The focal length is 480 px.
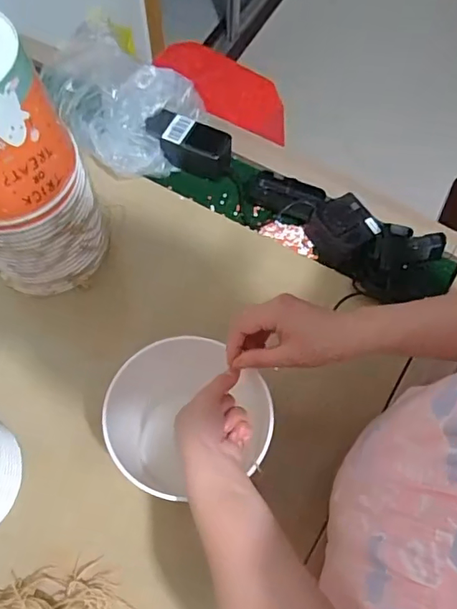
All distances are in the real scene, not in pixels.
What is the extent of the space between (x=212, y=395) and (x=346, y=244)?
34.5 cm

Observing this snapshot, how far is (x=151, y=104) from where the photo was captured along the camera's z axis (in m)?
0.76

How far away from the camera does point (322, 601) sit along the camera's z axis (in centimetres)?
30.0

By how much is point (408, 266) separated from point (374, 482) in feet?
1.30

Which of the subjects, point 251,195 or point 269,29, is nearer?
point 251,195

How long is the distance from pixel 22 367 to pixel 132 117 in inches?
15.29

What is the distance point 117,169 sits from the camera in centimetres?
73.7

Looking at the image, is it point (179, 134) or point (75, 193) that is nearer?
point (75, 193)

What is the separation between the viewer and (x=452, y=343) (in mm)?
417

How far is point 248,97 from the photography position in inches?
46.16

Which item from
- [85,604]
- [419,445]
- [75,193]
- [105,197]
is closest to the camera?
[419,445]

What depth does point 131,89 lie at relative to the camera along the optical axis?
0.76 metres

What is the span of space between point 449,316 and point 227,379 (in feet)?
0.66

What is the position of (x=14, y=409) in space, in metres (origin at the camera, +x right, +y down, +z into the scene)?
(-0.283, 0.141, 0.610)

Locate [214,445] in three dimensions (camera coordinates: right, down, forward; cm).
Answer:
(-1.2, 12.2, 39.7)

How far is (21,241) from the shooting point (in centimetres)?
55.6

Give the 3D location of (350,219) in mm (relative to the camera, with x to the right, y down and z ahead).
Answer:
(162, -107, 681)

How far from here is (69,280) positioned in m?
0.66

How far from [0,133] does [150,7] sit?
2.38 m

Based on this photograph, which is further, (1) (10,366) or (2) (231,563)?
(1) (10,366)

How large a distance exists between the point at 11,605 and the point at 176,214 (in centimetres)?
54.3

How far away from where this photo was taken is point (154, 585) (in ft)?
1.62

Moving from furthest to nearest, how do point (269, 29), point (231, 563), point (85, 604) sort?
point (269, 29) > point (85, 604) > point (231, 563)
